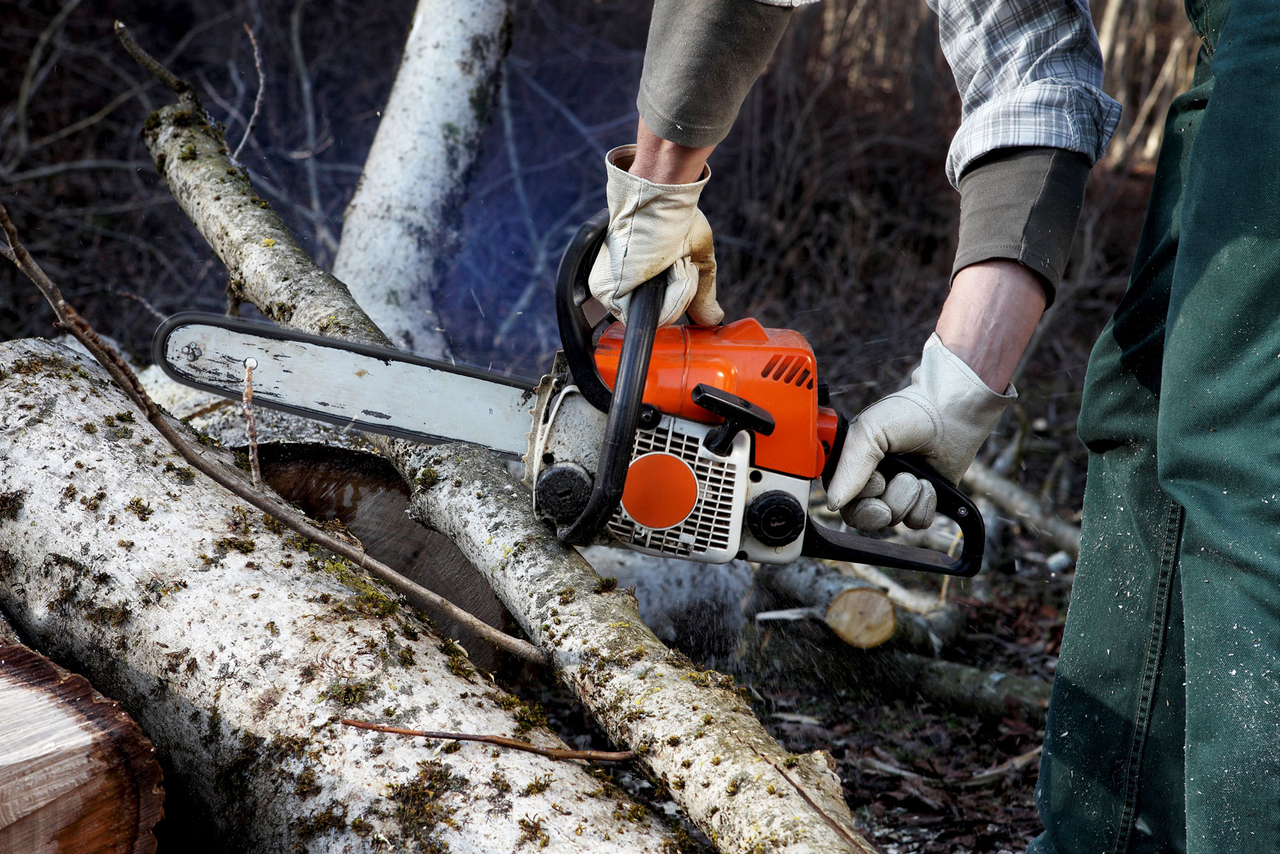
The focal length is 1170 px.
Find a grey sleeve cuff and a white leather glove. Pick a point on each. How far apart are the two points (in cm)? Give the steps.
Grey sleeve cuff: at (704, 62), depth ≈ 87.0 cm
White leather glove: at (920, 431), depth ≈ 99.5 cm
Offset across the image ≈ 33.7 cm
Depth offset = 99.5 − 87.0 = 12.5 cm
Straight-line distance = √(offset across the image² + depth offset²) = √(33.7² + 12.5²) = 35.9 cm
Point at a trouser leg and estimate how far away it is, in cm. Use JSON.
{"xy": [1122, 614], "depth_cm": 96.1}
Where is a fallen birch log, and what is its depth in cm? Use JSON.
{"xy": [560, 587], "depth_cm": 94.7}
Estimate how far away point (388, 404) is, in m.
1.035
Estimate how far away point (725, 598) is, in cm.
143.1
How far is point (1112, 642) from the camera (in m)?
0.969
